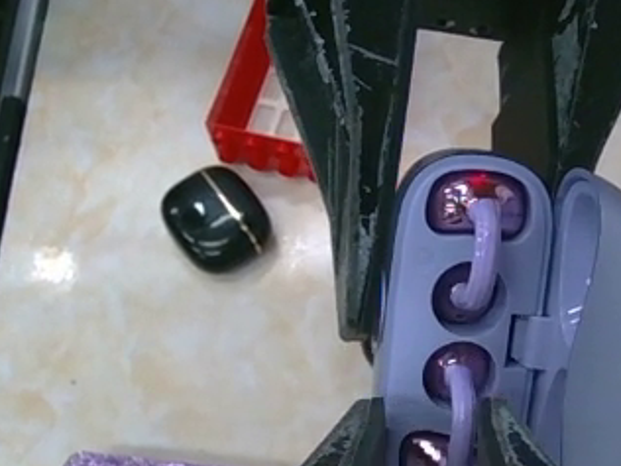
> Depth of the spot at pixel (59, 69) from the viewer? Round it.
0.50 m
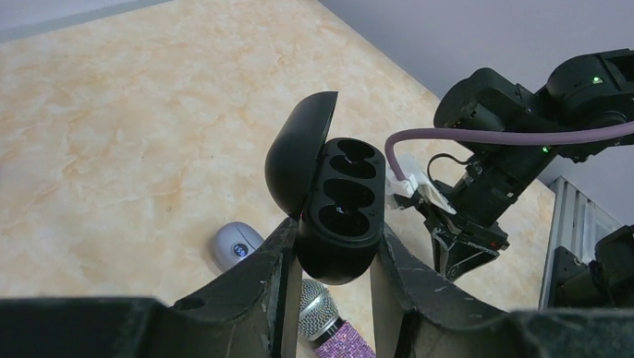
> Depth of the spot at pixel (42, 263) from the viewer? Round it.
0.34 m
